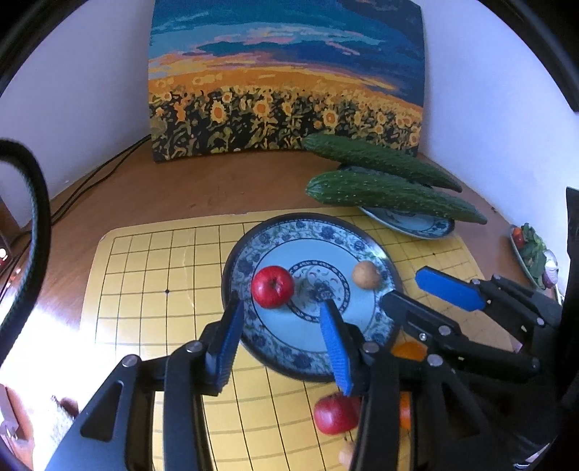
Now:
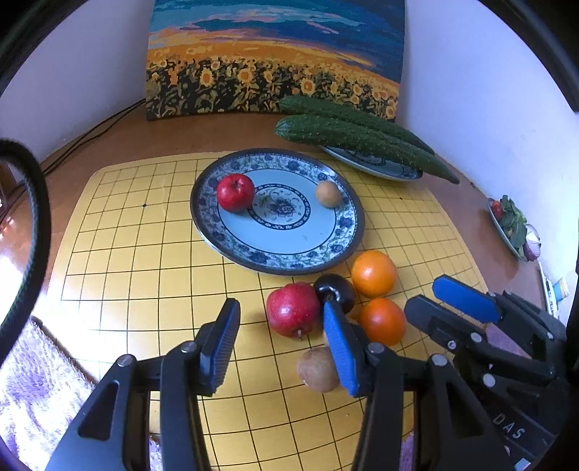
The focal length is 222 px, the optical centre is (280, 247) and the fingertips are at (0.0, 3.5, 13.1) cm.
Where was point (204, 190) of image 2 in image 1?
[234, 278]
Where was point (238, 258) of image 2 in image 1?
[282, 367]
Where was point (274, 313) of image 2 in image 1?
[322, 424]
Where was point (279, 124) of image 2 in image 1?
[311, 184]
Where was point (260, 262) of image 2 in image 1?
[304, 368]
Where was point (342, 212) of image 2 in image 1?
[381, 291]
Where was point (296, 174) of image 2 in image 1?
[331, 243]
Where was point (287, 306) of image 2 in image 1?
[335, 417]
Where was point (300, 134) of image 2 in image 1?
[335, 197]
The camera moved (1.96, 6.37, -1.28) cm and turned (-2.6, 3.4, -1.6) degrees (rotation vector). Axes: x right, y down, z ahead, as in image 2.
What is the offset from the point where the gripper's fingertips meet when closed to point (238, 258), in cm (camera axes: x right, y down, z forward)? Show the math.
Same point in image 1: (282, 367)
Lens distortion: too large to triangulate
Depth by eye ≈ 14.1 cm
Right of the camera = (x - centre x) · depth / focal length = (238 - 280) · 14.1 / 222 = -2.7 cm
Down from the camera = (y - centre y) · depth / focal length = (258 - 247) · 14.1 / 222 = 0.7 cm
Offset = (right, down, depth) - fingertips = (-2.7, 0.7, 14.1) - (0.0, 3.5, 13.1) = (-2.7, -2.8, 1.0) cm
Between the fingers? no
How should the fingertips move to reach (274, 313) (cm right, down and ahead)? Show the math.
Same point in image 1: (322, 424)
Lens distortion: too large to triangulate
Depth by eye ≈ 11.7 cm
Right of the camera = (x - centre x) · depth / focal length = (274 - 280) · 11.7 / 222 = -0.3 cm
Down from the camera = (y - centre y) · depth / focal length = (313 - 247) · 11.7 / 222 = 3.5 cm
Offset = (right, down, depth) - fingertips = (-0.3, 3.5, 11.7) - (0.0, 3.5, 13.1) = (-0.3, 0.0, -1.4) cm
Between the fingers? yes
